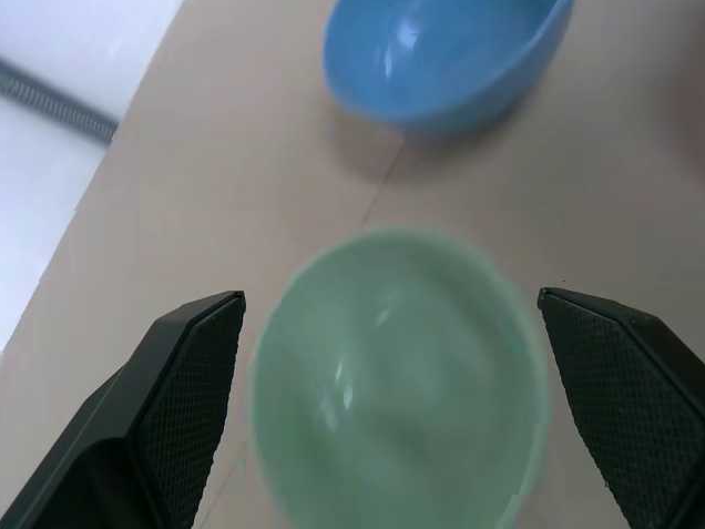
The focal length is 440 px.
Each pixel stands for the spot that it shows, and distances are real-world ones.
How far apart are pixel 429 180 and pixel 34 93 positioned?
0.62m

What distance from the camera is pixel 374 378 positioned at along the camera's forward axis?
0.757 ft

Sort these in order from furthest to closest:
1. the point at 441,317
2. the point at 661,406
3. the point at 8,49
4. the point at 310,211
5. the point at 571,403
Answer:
the point at 8,49
the point at 310,211
the point at 441,317
the point at 571,403
the point at 661,406

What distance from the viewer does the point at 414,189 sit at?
0.26 m

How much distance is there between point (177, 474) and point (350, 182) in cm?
24.2

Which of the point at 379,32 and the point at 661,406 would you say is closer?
the point at 661,406

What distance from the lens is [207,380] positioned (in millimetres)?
77

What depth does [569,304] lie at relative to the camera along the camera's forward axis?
0.294 feet

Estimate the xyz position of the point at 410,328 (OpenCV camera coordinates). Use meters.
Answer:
(0.030, 0.034, 0.228)

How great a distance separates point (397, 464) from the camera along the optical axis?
0.21 meters

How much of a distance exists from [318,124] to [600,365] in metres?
0.28

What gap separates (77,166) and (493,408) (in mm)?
697

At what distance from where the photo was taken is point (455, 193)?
0.24 m

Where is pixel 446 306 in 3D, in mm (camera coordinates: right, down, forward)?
(47, 21, 218)

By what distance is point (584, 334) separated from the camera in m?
0.08

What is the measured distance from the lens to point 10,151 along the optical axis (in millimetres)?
597

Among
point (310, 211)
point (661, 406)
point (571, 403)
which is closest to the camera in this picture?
point (661, 406)

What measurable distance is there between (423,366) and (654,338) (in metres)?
0.15

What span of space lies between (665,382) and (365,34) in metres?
0.27

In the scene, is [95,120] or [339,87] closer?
[339,87]

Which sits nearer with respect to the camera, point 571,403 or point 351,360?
point 571,403

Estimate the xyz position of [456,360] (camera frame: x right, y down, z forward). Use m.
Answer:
(0.050, 0.046, 0.210)

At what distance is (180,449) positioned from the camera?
0.07 meters
